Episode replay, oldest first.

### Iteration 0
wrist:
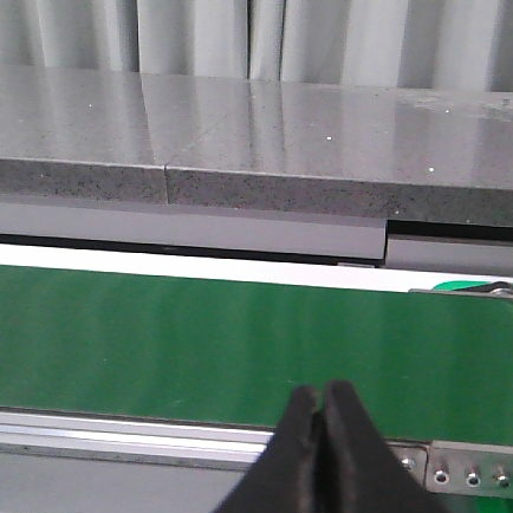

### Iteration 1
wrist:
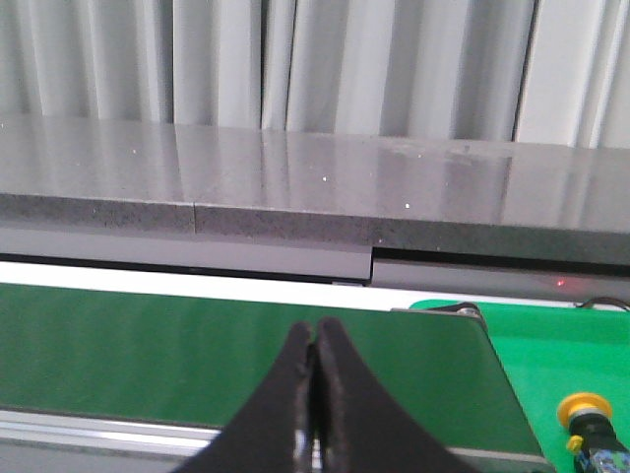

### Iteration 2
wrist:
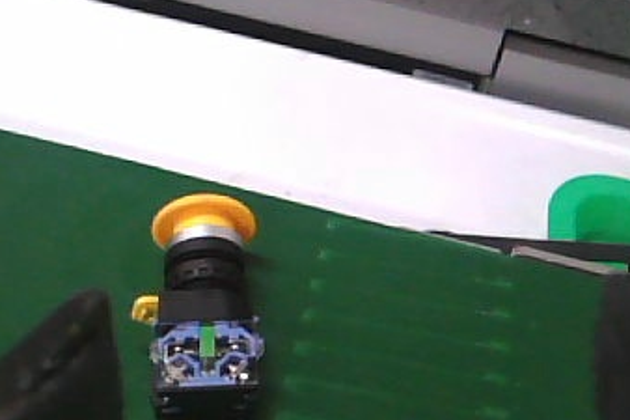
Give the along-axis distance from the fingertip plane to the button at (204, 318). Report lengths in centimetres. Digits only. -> 15.7
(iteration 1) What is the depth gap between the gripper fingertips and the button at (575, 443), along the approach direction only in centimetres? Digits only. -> 17.2
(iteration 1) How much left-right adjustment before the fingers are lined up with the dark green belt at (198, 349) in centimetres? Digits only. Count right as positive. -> -8.6
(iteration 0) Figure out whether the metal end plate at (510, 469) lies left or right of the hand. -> right
